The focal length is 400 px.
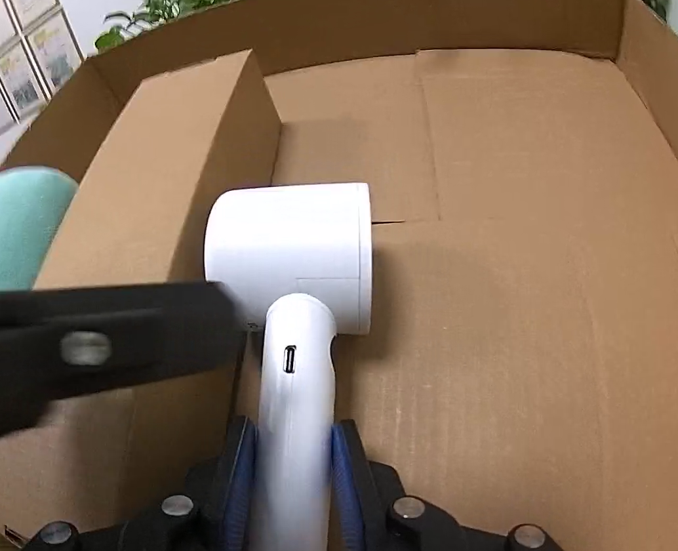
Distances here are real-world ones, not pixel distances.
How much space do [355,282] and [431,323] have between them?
0.05 metres

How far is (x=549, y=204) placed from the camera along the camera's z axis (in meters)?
0.19

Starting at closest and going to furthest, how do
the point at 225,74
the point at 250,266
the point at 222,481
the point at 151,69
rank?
1. the point at 222,481
2. the point at 250,266
3. the point at 225,74
4. the point at 151,69

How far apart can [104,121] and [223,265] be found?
0.28 meters

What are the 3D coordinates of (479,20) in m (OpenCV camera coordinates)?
(0.117, -0.206, 0.261)

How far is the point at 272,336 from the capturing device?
0.450 feet

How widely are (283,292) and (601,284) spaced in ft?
0.49

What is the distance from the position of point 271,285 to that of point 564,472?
13.9 cm

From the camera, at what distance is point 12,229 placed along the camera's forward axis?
149mm

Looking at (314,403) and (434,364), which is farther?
(434,364)

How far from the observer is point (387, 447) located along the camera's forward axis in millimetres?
149

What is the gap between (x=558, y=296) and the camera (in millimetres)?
168

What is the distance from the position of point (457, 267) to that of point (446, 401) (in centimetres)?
6.4

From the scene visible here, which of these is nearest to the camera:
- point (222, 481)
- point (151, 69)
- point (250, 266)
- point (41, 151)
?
point (222, 481)

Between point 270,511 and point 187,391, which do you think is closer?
point 270,511

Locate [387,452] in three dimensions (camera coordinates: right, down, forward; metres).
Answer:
(0.021, 0.069, 0.148)

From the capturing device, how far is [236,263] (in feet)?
0.48

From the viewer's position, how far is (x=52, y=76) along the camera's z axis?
1.11 metres

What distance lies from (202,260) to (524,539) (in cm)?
14.3

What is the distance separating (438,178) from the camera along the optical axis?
21.6 centimetres

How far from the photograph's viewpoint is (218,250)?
0.481 ft

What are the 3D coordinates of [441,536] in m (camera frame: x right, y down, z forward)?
(0.022, 0.051, 0.066)

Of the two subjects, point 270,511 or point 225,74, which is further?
point 225,74
